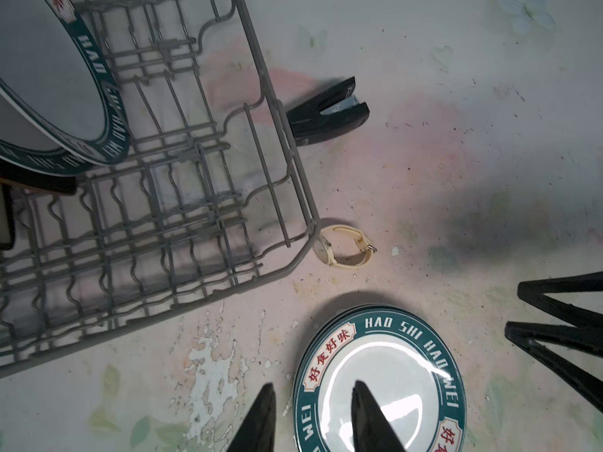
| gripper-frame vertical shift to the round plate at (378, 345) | down by 128mm |
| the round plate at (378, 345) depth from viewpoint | 272mm |
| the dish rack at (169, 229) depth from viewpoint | 257mm |
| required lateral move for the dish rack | left |
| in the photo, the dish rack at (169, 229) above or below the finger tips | above |
